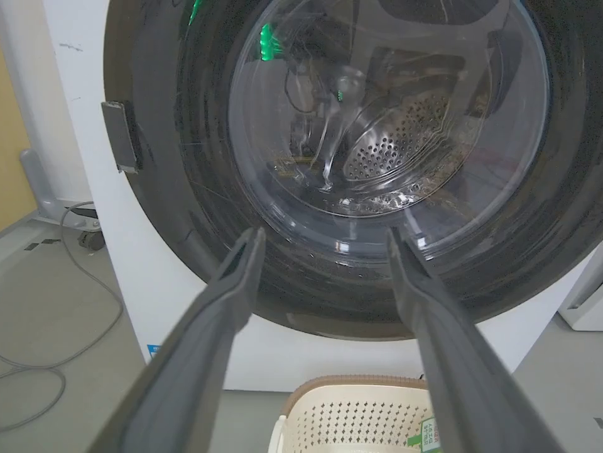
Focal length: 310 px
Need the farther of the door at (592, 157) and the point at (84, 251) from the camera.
the point at (84, 251)

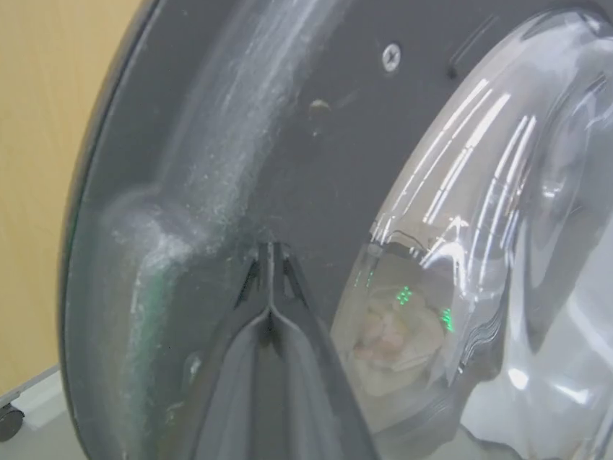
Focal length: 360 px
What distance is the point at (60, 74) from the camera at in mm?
483 mm

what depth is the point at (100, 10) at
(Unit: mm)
489 mm

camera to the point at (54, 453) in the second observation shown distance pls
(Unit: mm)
580 mm

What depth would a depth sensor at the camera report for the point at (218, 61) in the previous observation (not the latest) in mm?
272 mm

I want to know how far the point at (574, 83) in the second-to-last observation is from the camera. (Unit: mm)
237 mm

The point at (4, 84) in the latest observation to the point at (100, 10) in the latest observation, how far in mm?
174 mm

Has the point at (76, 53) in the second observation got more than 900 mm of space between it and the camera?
no

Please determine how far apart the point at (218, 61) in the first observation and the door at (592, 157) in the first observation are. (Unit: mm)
353 mm

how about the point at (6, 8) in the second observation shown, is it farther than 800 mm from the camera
no

